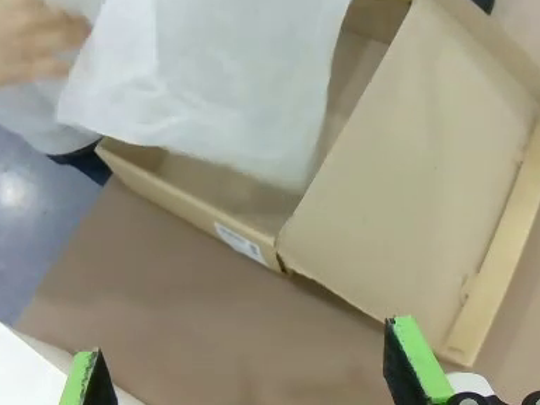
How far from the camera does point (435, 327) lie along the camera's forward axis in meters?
0.482

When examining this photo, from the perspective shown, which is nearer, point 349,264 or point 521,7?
point 349,264

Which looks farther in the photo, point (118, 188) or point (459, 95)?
point (118, 188)

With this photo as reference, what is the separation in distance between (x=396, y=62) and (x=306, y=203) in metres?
0.173

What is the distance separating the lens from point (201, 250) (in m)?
0.563

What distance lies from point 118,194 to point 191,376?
0.237m

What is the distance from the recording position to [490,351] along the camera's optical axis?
479 mm

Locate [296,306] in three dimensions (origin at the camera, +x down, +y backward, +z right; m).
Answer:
(0.108, -0.525, 0.028)

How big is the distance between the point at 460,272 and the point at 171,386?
32.2 centimetres

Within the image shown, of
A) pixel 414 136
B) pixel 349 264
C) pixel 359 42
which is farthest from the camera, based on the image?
pixel 359 42

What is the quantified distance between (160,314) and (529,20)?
2.015 ft

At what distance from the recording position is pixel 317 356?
0.503 metres

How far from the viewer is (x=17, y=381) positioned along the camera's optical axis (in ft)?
1.549

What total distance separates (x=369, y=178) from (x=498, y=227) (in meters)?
0.182

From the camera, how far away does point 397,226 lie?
1.509ft

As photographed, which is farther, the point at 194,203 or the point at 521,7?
the point at 521,7

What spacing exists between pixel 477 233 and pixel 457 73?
168 mm

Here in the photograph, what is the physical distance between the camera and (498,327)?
0.487 meters

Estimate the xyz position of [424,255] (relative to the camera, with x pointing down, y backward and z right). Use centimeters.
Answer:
(5.1, -47.2, 14.8)

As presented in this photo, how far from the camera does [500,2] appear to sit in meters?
0.632

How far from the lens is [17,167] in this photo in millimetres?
1799

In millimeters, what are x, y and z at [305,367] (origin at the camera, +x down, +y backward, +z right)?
(168, -501, 37)

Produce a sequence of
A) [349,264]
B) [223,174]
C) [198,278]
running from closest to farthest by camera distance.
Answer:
[349,264], [198,278], [223,174]
